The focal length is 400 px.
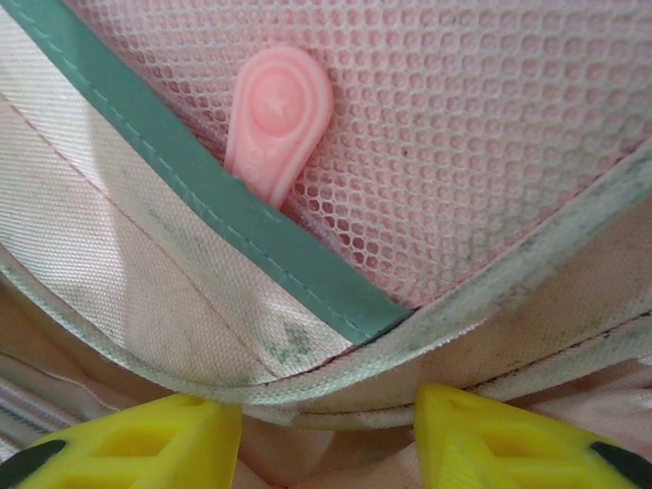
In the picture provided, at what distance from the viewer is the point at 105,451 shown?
0.06 meters

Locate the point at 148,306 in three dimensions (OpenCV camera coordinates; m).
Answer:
(-0.035, 0.011, 0.078)

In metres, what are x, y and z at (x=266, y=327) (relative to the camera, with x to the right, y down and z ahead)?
(-0.011, 0.014, 0.072)

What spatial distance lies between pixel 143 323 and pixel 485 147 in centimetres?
7.0

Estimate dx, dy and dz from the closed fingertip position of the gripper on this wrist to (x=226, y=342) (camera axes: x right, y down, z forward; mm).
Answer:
(-19, -18, -18)

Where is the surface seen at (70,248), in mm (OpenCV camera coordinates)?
(-51, 0, 80)

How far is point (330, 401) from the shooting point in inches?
3.40

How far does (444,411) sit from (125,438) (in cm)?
5.8

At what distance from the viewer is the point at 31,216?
80 millimetres

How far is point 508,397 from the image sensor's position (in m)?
0.09

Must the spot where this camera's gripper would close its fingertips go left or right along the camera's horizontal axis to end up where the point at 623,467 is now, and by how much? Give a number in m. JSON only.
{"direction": "right", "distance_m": 0.043}

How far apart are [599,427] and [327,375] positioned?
0.207 ft

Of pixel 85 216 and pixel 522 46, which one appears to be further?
pixel 85 216

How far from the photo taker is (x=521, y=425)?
0.07 meters

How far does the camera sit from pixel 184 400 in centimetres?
7.9

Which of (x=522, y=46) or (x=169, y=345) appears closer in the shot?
(x=522, y=46)

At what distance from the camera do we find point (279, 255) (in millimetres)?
68

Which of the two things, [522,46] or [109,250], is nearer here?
[522,46]

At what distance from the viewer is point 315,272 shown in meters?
0.07

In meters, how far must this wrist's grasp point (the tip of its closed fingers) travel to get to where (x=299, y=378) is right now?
0.03

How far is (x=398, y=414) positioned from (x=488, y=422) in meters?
0.02

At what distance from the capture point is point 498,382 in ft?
0.28

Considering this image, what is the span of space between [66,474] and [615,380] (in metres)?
0.10
